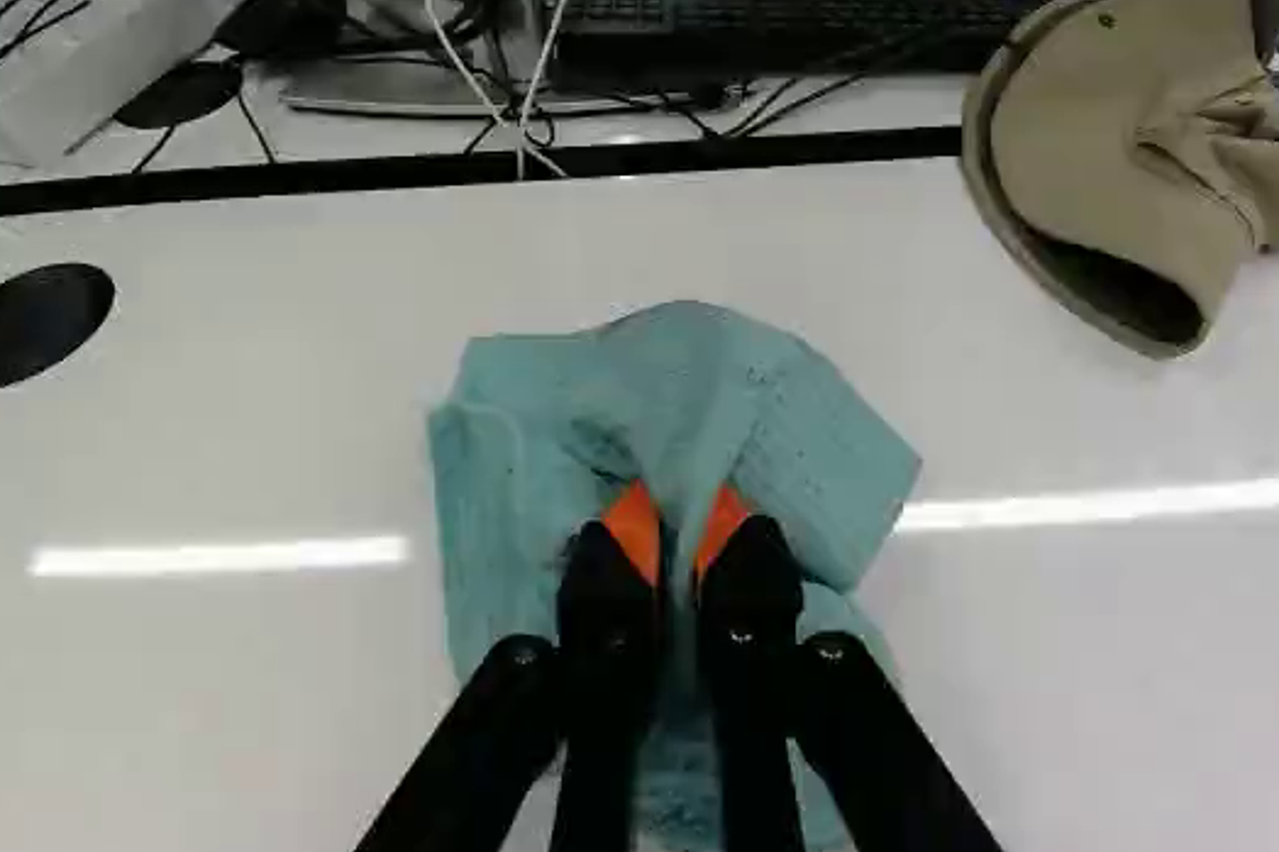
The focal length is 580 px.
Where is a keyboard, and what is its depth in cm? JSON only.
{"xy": [657, 32], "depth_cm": 40.0}
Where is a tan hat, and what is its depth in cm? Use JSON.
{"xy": [1141, 159], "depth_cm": 34.2}
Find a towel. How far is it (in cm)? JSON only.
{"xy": [555, 406], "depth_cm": 19.6}
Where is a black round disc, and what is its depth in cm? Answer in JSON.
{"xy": [191, 89], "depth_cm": 41.7}
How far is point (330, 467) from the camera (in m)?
0.25
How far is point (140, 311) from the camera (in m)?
0.30
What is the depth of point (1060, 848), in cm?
18.0
